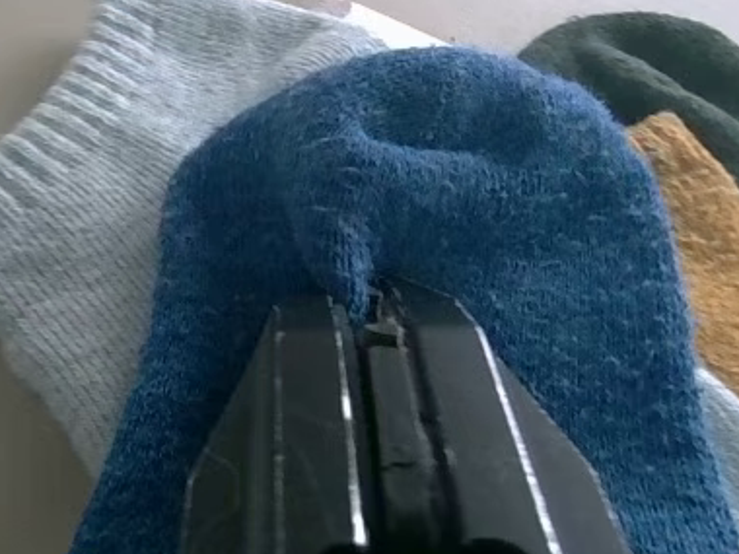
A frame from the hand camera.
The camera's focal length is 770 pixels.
the dark sock at pixel 714,109 z-depth (millimeters): 168
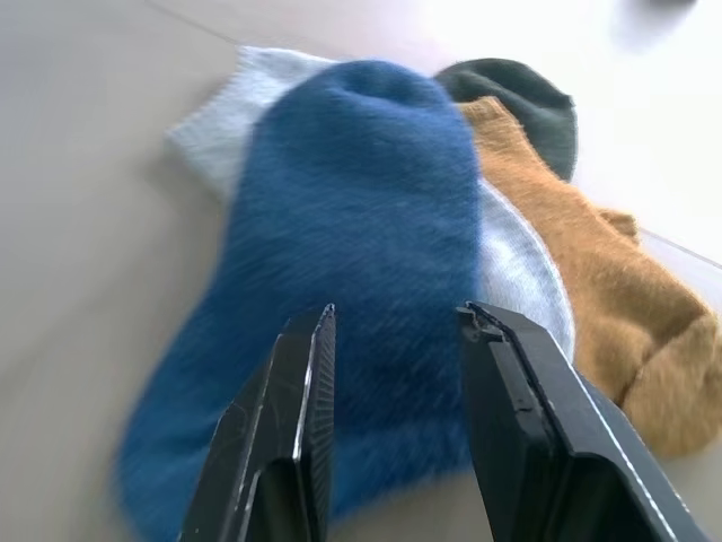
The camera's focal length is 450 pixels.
the light grey-white sock at pixel 512,265 z-depth (millimeters): 132
